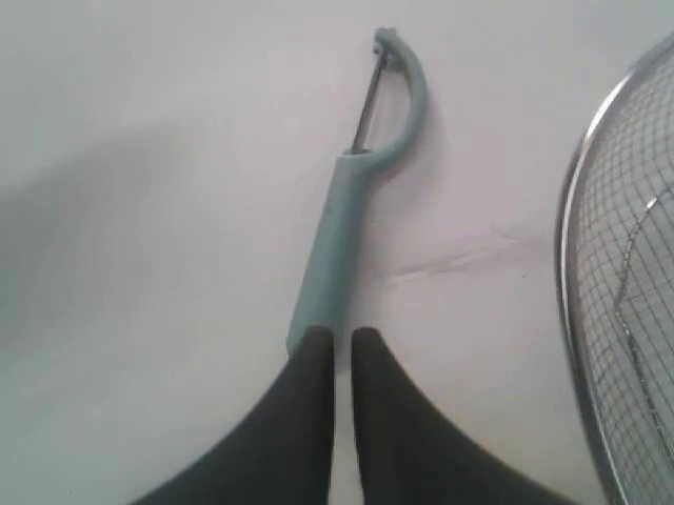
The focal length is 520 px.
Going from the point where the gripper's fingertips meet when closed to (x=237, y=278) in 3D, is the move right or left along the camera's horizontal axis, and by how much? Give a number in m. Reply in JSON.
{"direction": "left", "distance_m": 0.048}

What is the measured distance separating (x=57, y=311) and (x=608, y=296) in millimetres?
253

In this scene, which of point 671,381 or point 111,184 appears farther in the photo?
point 111,184

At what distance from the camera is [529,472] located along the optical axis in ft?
0.75

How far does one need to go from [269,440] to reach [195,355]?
0.597 feet

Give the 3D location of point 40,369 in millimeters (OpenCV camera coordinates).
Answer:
(-139, 66, 247)

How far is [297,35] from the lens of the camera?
26.1 cm

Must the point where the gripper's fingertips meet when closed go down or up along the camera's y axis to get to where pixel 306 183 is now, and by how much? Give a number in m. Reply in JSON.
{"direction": "up", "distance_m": 0.056}

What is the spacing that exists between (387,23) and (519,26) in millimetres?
64

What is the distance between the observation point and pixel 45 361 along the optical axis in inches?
9.75

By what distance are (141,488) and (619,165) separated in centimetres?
25.6

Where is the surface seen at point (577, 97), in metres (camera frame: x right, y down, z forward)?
(0.114, -0.062, 0.247)

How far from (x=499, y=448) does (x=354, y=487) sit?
6.6 centimetres

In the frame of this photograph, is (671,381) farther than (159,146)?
No

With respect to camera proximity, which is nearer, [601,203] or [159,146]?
[601,203]

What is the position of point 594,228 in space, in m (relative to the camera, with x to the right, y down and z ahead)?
(0.114, 0.000, 0.231)

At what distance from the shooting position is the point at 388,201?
24.7 centimetres

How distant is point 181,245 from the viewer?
251mm

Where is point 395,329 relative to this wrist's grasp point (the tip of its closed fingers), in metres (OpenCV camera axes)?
(0.026, 0.013, 0.119)

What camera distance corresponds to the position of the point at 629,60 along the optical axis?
0.25 m

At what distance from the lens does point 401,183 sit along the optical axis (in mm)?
247

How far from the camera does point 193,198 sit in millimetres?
254

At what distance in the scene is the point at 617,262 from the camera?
0.23 meters

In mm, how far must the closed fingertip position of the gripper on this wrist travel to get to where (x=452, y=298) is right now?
130

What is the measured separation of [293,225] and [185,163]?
0.06m
